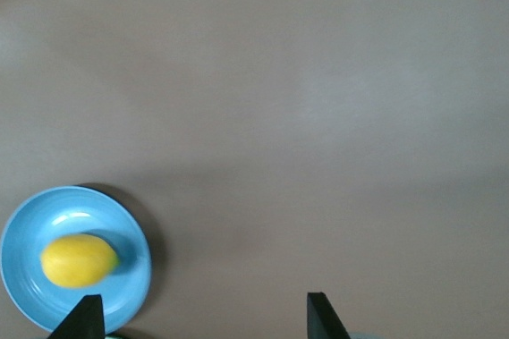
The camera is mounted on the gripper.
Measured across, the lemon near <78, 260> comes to 8.3 cm.
